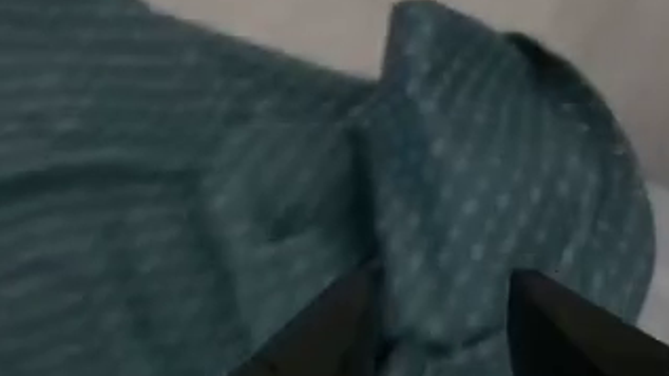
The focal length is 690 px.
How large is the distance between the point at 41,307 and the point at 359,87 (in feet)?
0.442

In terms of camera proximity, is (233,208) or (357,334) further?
(233,208)

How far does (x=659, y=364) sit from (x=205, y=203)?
188mm

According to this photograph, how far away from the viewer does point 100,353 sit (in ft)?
0.745

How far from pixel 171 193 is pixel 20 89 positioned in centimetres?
6.4

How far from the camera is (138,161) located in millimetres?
245

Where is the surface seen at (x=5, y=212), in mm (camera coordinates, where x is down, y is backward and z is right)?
(8, -234, -108)

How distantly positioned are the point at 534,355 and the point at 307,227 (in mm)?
158

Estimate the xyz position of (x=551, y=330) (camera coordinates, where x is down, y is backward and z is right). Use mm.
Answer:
(18, -83, 27)

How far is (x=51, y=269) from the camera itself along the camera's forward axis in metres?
0.232

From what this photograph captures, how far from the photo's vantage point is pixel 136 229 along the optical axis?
0.785 feet

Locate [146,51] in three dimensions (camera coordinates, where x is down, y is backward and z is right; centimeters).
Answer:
(-5.0, -25.6, -6.8)

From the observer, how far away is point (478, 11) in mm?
287

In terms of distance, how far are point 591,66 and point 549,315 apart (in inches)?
8.95

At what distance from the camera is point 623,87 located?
284 mm

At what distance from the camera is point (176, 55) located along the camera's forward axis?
0.258m

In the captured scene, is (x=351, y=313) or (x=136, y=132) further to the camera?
(x=136, y=132)

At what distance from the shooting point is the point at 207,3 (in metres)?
0.267

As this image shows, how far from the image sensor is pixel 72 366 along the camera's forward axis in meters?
0.226

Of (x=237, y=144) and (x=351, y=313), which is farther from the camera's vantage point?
(x=237, y=144)
